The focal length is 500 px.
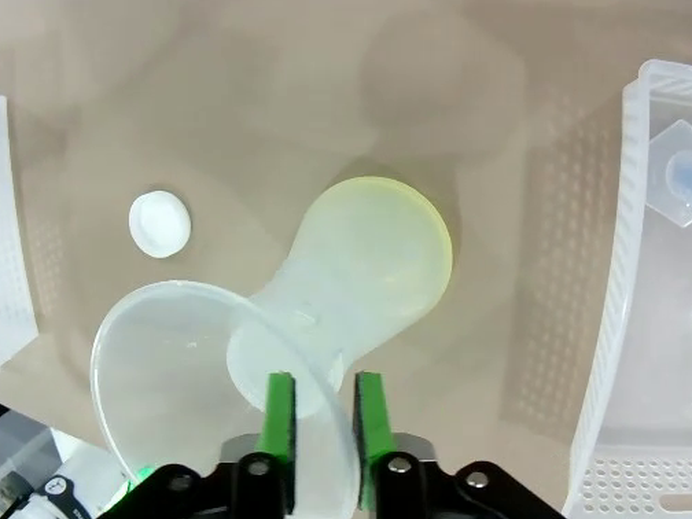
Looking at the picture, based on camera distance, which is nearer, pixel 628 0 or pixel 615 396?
pixel 628 0

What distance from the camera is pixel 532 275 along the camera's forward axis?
31.5 centimetres

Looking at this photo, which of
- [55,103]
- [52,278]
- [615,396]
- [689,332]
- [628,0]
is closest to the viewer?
[628,0]

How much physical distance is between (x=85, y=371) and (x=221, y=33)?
0.377 meters

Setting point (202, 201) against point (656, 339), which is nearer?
point (656, 339)

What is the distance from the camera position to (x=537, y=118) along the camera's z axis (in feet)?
0.934

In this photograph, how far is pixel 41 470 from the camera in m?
2.187

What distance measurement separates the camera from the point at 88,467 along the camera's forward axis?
2.215 feet

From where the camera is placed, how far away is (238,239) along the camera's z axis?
369mm

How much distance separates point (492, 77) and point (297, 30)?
13.1cm

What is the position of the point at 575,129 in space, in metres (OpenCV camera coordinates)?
(0.144, -0.080, 0.280)

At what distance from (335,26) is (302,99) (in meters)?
0.054

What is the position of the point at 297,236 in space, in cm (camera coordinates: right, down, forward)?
(-3.4, -1.6, 35.0)

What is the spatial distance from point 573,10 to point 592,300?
187 mm

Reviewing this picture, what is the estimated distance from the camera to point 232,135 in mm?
344

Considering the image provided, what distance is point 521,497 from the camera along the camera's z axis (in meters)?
0.090

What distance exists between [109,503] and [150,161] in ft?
1.950

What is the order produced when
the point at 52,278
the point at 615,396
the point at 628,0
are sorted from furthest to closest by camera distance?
1. the point at 52,278
2. the point at 615,396
3. the point at 628,0

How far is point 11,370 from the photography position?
1.748 feet

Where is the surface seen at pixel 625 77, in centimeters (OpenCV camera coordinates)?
(17.4, -11.2, 26.0)

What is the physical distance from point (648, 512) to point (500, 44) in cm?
32.7

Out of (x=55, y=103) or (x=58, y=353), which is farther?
(x=58, y=353)

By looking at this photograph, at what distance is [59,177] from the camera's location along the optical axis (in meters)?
0.404
